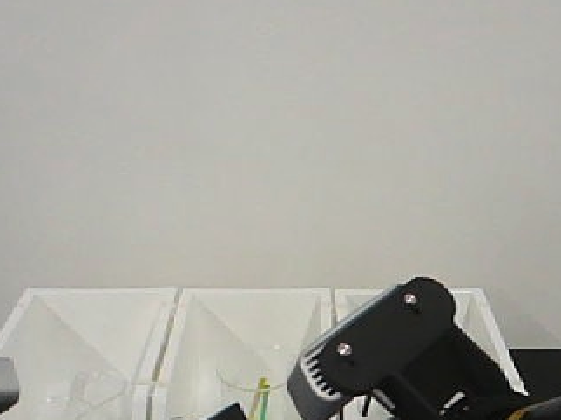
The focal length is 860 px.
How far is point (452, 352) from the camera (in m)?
0.346
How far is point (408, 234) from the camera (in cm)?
92.9
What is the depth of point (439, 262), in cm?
94.2
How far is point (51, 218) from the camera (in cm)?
91.7
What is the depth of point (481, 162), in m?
0.893
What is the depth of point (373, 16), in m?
0.835
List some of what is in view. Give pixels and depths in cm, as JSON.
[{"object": "glass beakers in left bin", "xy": [101, 386], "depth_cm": 89.9}]
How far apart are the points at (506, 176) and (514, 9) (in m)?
0.170
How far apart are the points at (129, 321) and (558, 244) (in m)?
0.466
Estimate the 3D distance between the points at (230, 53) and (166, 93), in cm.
7.7
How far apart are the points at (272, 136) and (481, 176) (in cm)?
22.3
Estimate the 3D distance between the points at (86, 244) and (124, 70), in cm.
19.7
